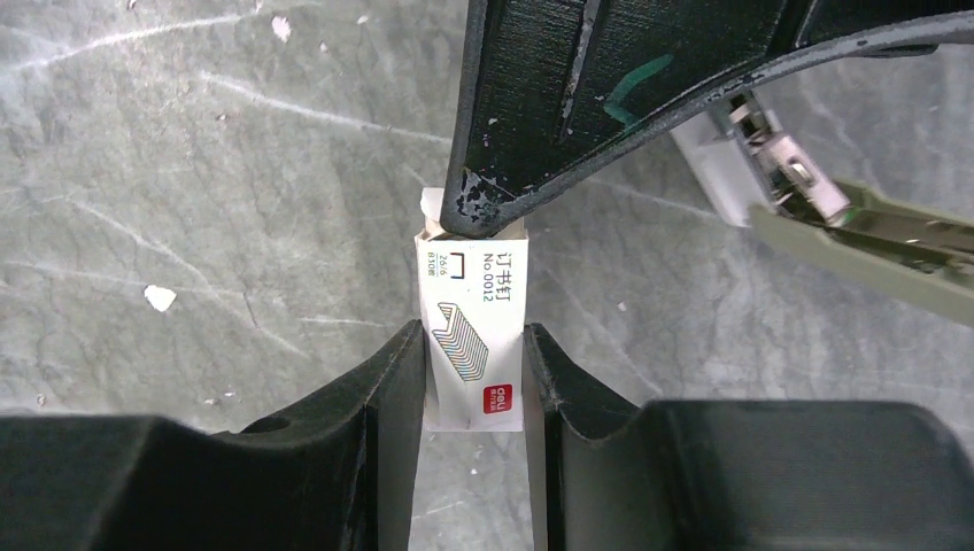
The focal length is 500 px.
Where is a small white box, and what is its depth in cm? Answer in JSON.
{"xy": [471, 270], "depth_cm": 13.1}
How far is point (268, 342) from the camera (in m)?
0.191
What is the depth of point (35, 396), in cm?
17.7
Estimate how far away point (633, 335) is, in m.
0.222
